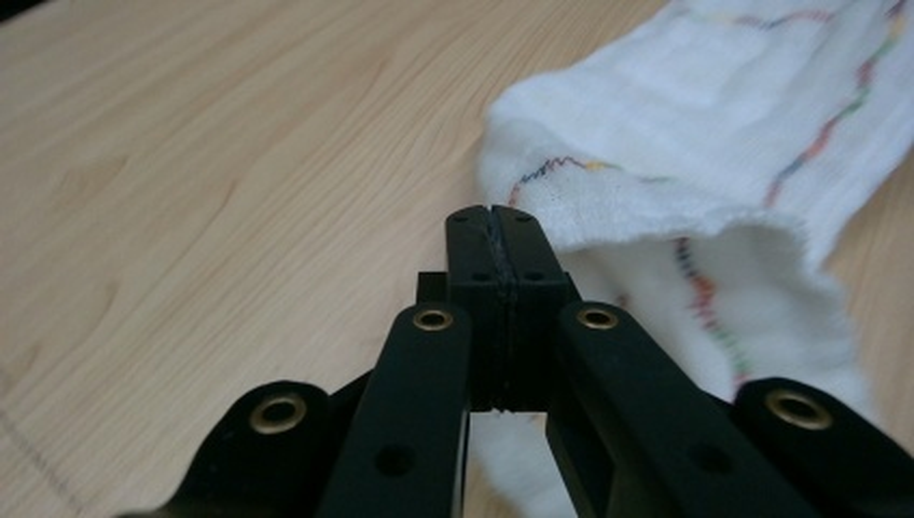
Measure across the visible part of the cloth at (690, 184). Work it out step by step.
Physical span ≈ 15.0 cm
Edge pixels: (481, 159), (858, 205)
Span in the image = √((858 − 481)² + (205 − 159)²) = 380 px
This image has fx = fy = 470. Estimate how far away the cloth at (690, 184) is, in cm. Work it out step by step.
Depth = focal length × physical span / span in the image = 470 × 15.0 / 380 = 18.6 cm
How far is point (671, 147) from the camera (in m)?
0.206
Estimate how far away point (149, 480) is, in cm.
15.0
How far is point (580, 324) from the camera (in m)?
0.078
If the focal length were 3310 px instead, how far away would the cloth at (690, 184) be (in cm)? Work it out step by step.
Depth = focal length × physical span / span in the image = 3310 × 15.0 / 380 = 130.7 cm
